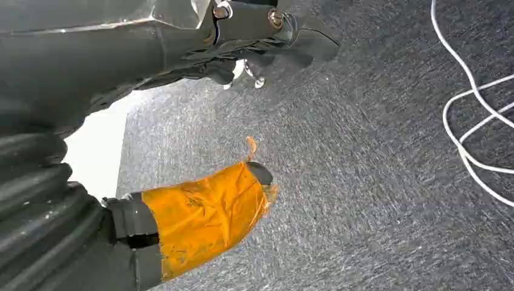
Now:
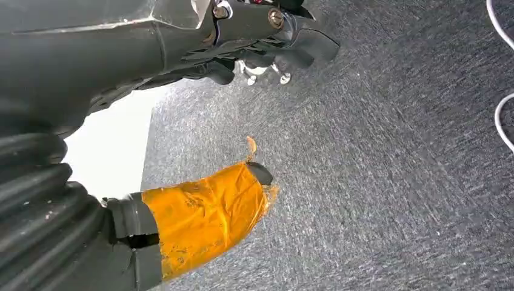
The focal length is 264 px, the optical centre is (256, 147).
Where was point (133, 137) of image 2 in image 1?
[107, 143]
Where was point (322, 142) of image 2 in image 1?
[295, 143]
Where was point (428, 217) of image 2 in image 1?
[390, 208]
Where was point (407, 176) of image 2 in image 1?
[371, 171]
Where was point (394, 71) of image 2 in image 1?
[359, 75]
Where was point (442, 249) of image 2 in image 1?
[402, 236]
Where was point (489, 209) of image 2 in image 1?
[439, 198]
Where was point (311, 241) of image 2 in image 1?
[287, 237]
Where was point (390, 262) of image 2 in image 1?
[357, 251]
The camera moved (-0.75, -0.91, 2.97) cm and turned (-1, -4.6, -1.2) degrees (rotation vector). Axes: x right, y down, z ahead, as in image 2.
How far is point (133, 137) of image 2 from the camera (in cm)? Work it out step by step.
Same point in image 1: (107, 143)
Lens distortion: small
With the camera's turn undone = (107, 143) rotated by (1, 4.6, 1.2) degrees = (134, 136)
Parallax in x = 134 - 133 = 1 px, too small to triangulate
Estimated depth ~ 173.5 cm
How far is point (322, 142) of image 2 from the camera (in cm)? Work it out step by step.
Same point in image 1: (295, 143)
Lens distortion: small
With the camera's turn undone = (295, 143) rotated by (1, 4.6, 1.2) degrees = (317, 139)
Parallax in x = 317 - 322 = -5 px, too small to triangulate
Estimated depth ~ 77.9 cm
